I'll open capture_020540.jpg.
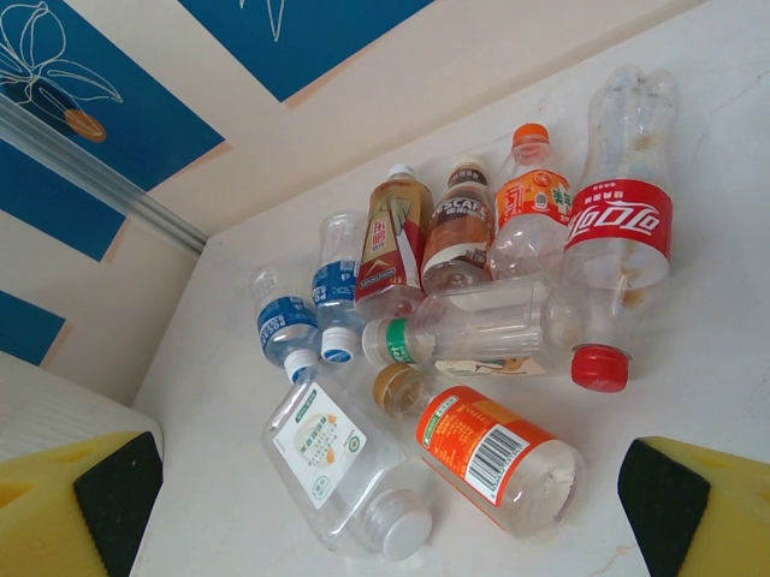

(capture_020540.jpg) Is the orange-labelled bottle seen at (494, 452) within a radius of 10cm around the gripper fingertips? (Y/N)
N
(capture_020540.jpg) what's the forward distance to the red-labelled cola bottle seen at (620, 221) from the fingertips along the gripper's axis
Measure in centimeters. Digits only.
20.3
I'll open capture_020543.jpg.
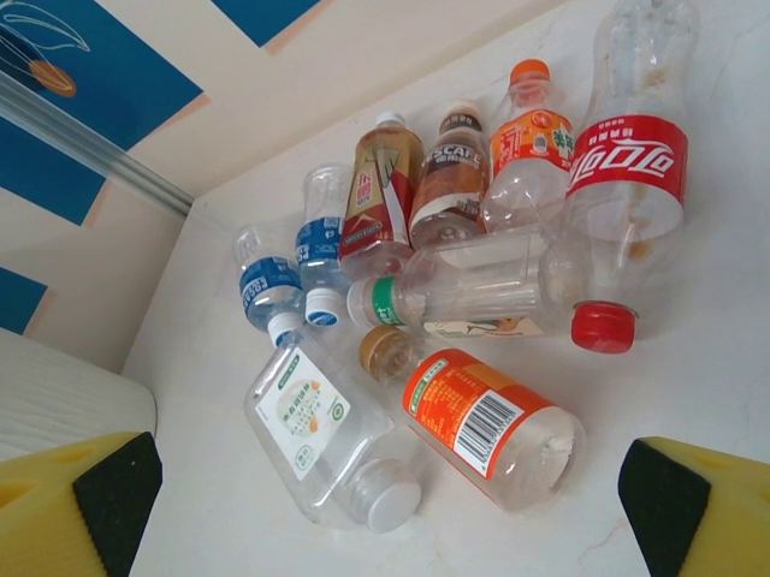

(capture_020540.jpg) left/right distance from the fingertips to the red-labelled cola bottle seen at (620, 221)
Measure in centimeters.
right: 14.0
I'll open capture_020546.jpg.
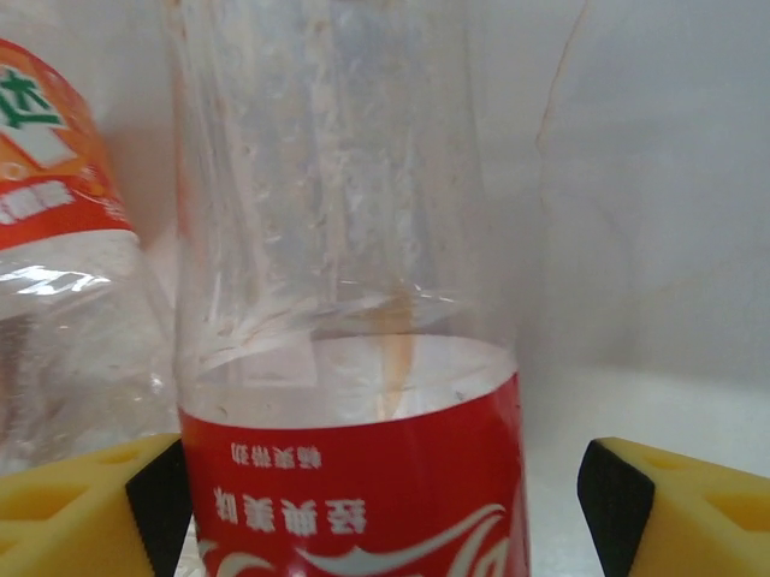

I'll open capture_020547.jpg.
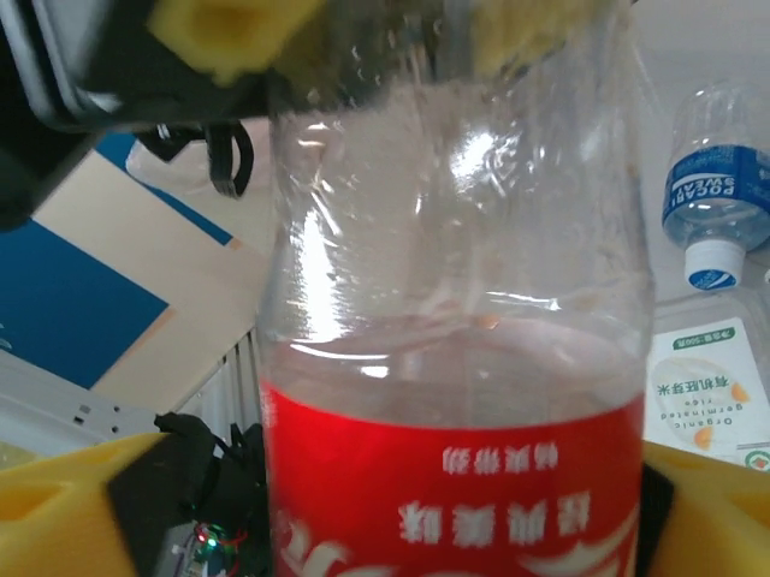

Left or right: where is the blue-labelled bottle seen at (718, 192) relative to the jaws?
right
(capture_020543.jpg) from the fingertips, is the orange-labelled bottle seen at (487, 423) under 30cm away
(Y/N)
Y
